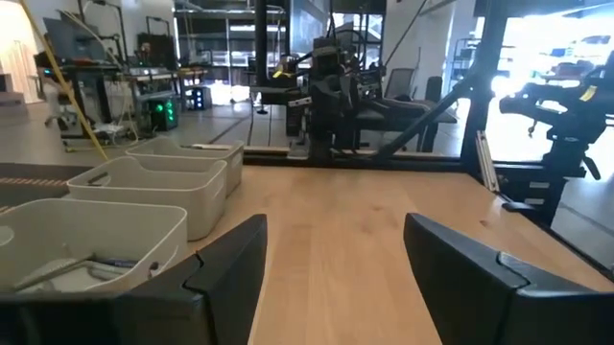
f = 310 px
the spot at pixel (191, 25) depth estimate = 480.0 centimetres
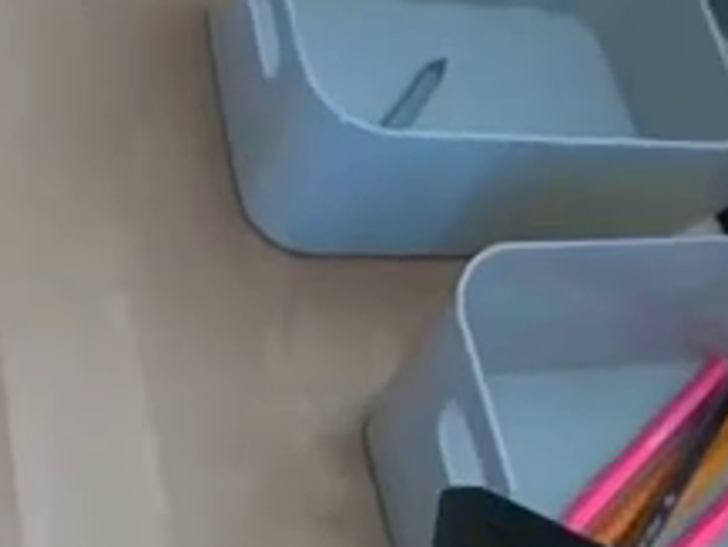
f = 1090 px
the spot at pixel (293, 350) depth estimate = 37.9 centimetres
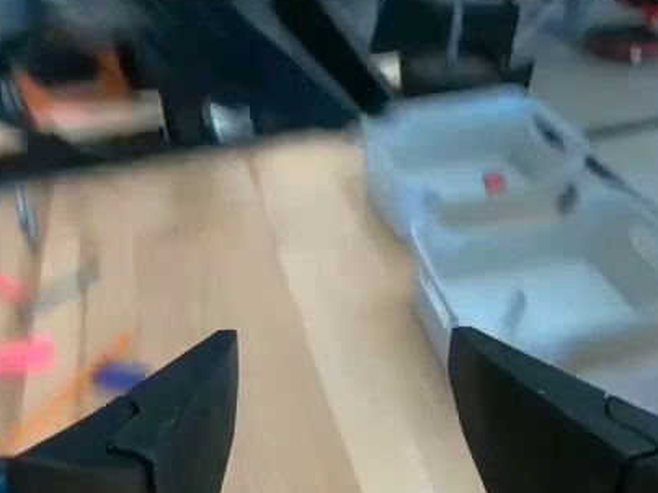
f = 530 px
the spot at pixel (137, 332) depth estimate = 45.3 centimetres
